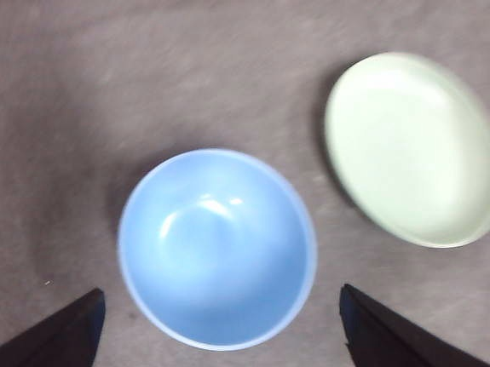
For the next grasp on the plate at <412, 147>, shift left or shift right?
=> right
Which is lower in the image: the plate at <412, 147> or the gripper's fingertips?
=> the gripper's fingertips
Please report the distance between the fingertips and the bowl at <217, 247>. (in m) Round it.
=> 0.19 m
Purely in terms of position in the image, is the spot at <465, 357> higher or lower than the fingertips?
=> lower
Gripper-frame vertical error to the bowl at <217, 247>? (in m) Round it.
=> 0.07 m down
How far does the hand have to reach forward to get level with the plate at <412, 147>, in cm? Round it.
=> 29 cm
